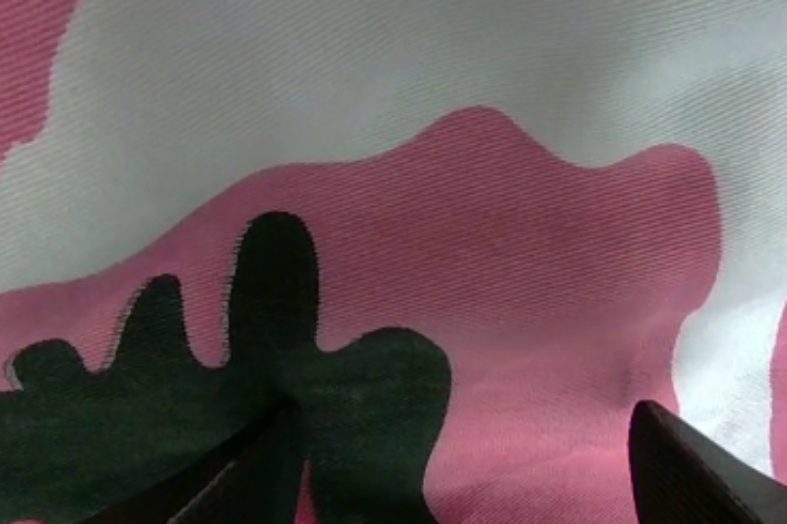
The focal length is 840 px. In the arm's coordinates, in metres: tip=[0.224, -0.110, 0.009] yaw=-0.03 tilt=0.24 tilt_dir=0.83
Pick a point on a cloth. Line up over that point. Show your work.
Cloth: pixel (488, 133)
Going straight down, the gripper lands at: (459, 416)
Gap right in the image ≈ 0.004 m
Gap up in the image ≈ 0.055 m
Image right, in the arm's axes = (cos(yaw), sin(yaw)) = (cos(-0.03), sin(-0.03)) = (1.000, -0.030)
Image up, in the arm's axes = (-sin(yaw), cos(yaw)) = (0.030, 1.000)
Move = gap right * image right + gap up * image up = 0.004 * (1.000, -0.030) + 0.055 * (0.030, 1.000) = (0.006, 0.055) m
Goal = tip + move = (0.224, -0.110) + (0.006, 0.055) = (0.230, -0.055) m
Distance to move = sqrt(0.006^2 + 0.055^2) = 0.055 m
Lined up before the move (within 0.02 m)? 0.055 >= 0.02, so no
